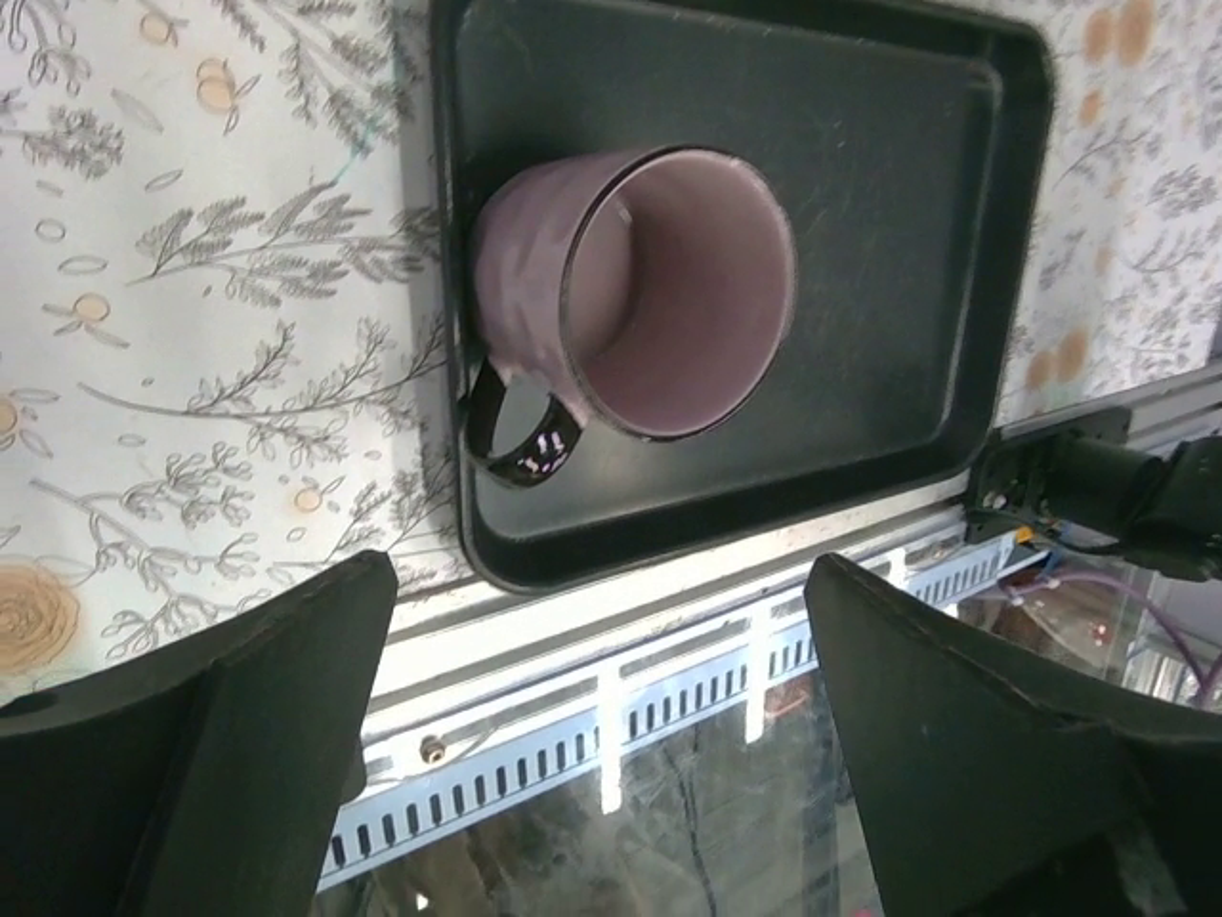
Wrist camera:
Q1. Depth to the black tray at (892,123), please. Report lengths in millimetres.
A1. 364 millimetres

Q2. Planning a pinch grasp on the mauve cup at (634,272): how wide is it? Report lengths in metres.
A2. 0.106 metres

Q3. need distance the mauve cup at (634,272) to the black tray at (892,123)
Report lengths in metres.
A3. 0.168 metres

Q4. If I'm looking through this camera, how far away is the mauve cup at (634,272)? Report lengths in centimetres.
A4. 30.4 centimetres

